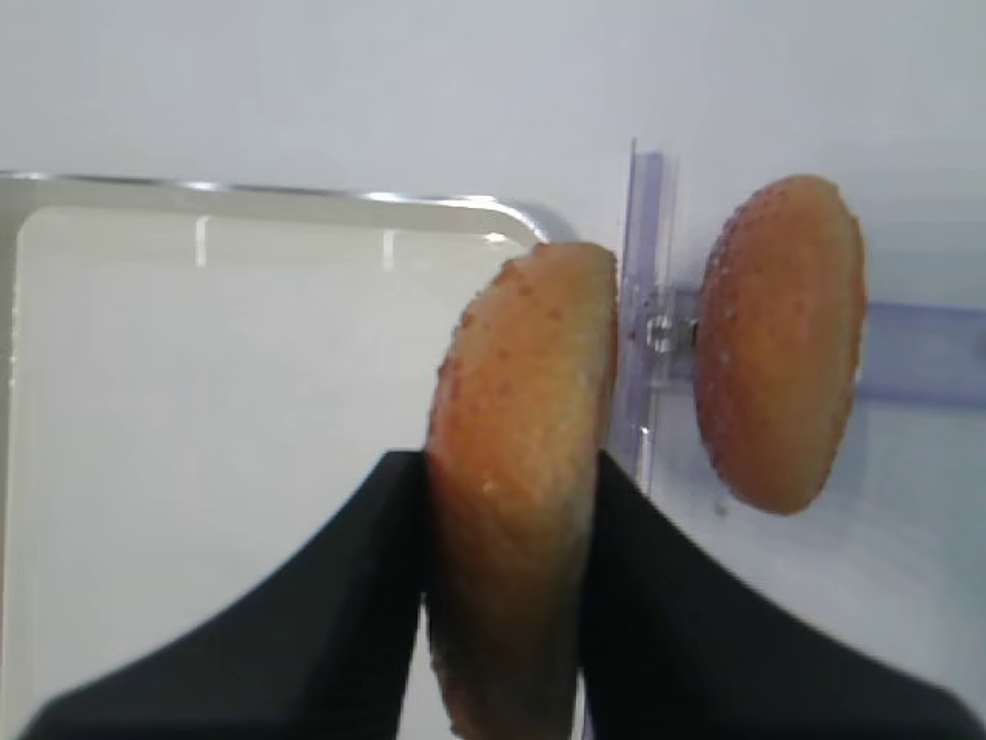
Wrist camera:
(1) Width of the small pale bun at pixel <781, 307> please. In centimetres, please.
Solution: 4.0 centimetres
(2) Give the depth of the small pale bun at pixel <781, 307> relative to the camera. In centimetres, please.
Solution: 17.3 centimetres
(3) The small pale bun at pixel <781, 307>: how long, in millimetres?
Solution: 85 millimetres
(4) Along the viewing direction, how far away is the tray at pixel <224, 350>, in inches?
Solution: 12.0 inches
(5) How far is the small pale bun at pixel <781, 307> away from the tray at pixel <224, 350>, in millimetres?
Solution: 220 millimetres
